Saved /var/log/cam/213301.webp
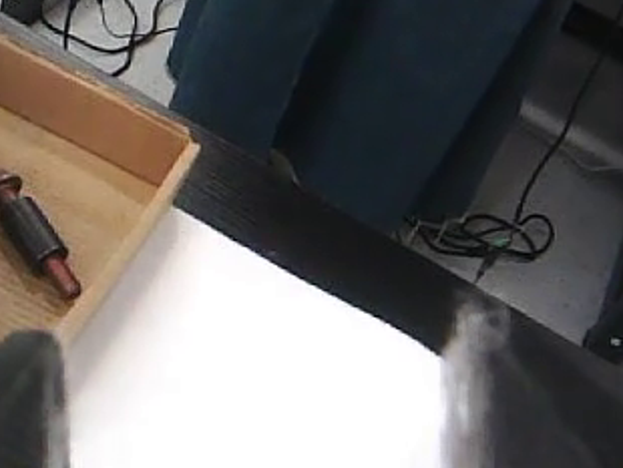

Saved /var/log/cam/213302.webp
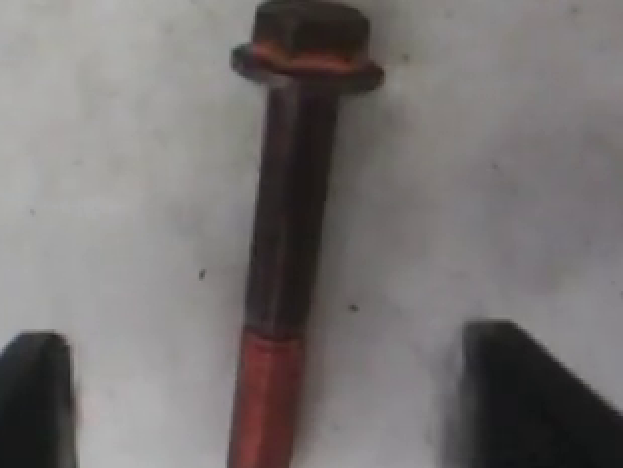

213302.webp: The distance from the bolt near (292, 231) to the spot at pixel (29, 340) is 4 cm.
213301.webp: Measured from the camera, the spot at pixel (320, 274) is 51 cm away.
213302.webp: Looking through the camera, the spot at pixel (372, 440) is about 15 cm away.
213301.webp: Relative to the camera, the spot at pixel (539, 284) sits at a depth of 158 cm.
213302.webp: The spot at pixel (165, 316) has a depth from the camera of 15 cm.
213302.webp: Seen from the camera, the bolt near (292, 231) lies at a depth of 14 cm.
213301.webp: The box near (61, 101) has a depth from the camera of 49 cm.
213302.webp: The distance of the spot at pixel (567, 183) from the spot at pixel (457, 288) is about 2 cm.
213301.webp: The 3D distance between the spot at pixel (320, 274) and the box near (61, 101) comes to 16 cm.
